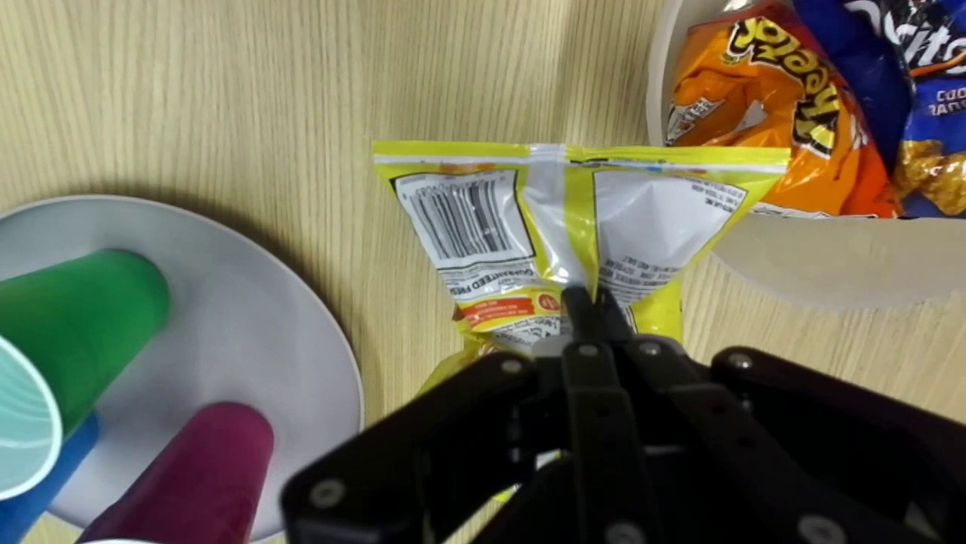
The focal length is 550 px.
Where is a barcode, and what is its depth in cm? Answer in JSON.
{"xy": [457, 210], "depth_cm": 15.9}
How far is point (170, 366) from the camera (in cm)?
35.8
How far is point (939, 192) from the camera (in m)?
0.228
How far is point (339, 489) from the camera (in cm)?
8.7
